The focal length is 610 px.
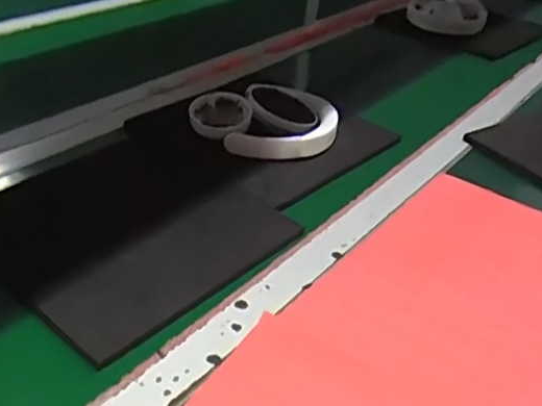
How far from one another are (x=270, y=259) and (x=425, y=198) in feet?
0.656

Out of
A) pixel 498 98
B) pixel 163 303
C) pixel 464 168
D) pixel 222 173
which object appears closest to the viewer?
pixel 163 303

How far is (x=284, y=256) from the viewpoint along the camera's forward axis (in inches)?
23.31

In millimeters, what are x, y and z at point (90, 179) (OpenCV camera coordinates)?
(-197, -26, 652)

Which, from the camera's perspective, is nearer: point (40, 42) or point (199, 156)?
point (199, 156)

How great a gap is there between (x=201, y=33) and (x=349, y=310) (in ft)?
2.668

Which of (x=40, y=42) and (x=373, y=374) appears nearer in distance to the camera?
(x=373, y=374)

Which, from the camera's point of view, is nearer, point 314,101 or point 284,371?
point 284,371

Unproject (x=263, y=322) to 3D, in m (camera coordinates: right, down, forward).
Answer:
(-0.006, 0.097, 0.495)

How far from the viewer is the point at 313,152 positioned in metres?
0.717

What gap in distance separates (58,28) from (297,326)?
76.3 cm

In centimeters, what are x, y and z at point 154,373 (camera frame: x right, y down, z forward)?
(-8.9, 13.0, 46.0)

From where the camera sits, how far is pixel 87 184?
647 mm

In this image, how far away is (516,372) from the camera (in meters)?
0.495

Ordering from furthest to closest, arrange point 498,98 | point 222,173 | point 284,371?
point 498,98 > point 222,173 > point 284,371

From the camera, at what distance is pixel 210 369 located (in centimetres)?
47.0

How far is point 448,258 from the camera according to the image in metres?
0.583

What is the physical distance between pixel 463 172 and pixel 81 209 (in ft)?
1.528

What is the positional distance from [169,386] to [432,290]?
249 mm

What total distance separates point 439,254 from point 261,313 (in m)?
0.193

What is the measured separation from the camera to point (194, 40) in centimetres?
118.3

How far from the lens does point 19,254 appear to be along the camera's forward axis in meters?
0.581

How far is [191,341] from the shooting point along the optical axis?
1.598ft
